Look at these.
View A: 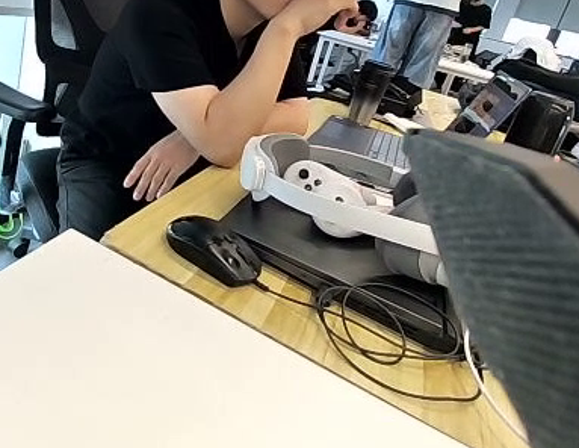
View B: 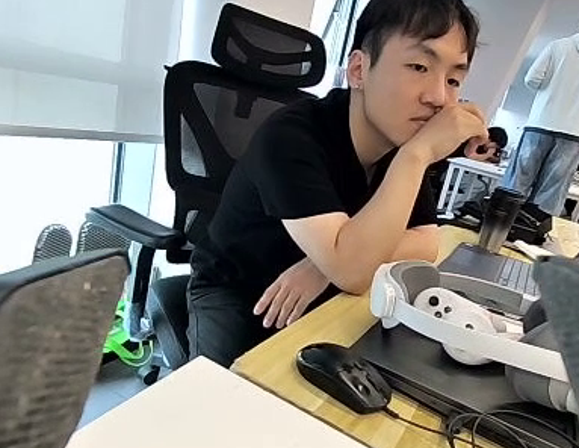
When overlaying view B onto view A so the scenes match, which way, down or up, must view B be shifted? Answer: up
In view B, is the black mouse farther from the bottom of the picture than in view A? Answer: no
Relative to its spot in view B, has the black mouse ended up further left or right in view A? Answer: left
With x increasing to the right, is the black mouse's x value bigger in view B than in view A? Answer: yes
